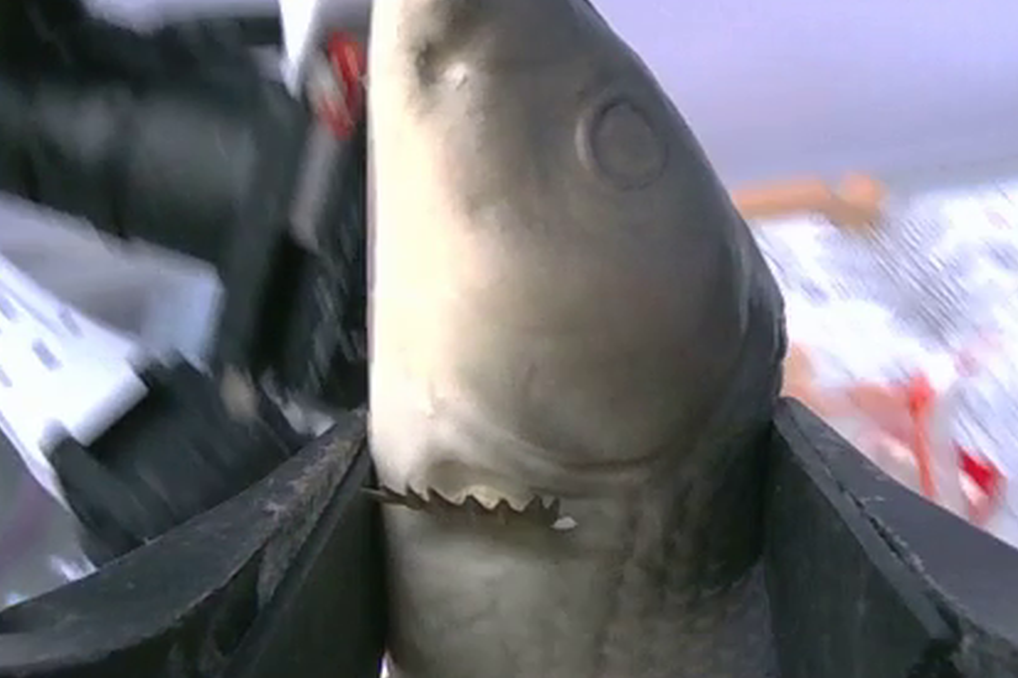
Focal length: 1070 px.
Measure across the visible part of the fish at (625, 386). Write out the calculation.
True size ≈ 4.7 cm
Endpoints: (370, 388), (779, 385)
Apparent size = √((779 - 370)² + (388 - 385)²) = 409 px
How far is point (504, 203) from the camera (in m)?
0.10
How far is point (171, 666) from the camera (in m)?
0.07
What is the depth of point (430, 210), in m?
0.10
